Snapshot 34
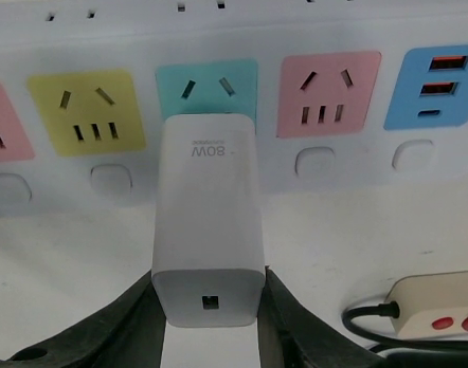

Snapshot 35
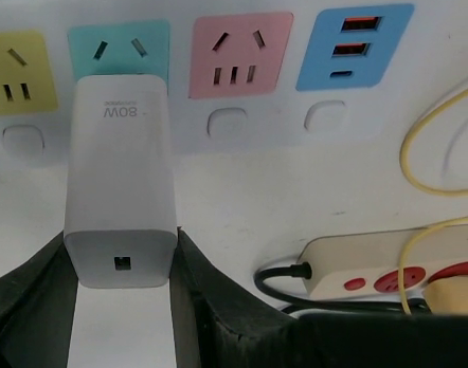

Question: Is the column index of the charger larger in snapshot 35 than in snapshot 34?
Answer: no

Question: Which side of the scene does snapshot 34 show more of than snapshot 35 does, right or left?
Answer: left

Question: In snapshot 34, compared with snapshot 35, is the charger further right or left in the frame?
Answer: right

